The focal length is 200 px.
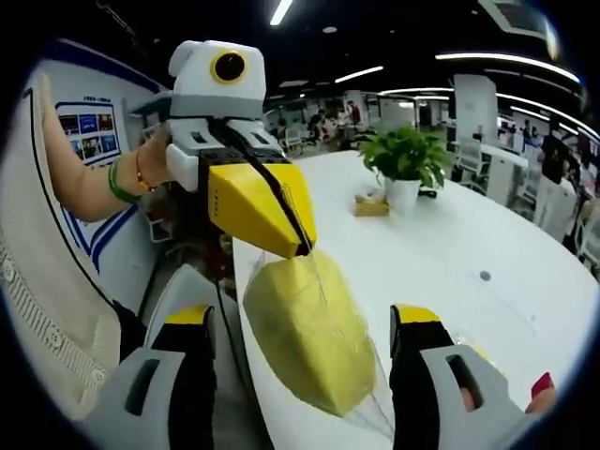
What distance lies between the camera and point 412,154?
577 mm

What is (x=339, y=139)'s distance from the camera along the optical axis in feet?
17.672

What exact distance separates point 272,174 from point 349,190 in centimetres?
91.1

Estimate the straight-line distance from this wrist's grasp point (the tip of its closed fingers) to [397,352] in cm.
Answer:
6.6

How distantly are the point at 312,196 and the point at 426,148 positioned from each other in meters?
0.570

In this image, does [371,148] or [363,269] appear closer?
[363,269]

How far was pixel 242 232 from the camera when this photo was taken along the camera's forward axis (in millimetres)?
81

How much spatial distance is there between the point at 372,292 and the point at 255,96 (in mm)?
436

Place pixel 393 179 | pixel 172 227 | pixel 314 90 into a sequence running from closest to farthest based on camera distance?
pixel 393 179, pixel 172 227, pixel 314 90

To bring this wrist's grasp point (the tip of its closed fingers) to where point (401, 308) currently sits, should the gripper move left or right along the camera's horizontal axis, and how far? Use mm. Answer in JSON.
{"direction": "right", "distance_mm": 46}

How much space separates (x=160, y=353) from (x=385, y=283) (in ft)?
1.543

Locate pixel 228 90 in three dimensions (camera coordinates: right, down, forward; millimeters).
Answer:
(-56, -100, 119)

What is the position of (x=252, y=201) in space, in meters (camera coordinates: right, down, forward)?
(-0.019, -0.008, 0.074)

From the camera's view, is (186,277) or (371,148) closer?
(186,277)

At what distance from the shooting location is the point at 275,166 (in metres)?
0.101

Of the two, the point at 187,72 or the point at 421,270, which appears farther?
the point at 421,270

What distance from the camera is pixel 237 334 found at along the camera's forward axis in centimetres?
36.5

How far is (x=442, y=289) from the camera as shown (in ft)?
1.214

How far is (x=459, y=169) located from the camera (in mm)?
2483

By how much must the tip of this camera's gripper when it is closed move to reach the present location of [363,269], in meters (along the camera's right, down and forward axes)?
(0.149, 0.068, 0.361)

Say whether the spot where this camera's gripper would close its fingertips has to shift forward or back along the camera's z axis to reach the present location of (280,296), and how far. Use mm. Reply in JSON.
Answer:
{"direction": "back", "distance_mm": 49}

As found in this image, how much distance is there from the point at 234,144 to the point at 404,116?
605.5 cm

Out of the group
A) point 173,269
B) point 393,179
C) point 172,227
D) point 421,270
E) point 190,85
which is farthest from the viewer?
point 173,269

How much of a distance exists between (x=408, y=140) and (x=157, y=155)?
2.249 ft

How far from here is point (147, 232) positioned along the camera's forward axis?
172.8cm

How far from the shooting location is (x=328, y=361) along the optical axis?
6.5cm

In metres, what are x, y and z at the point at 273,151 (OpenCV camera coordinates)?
(-0.018, -0.044, 0.119)
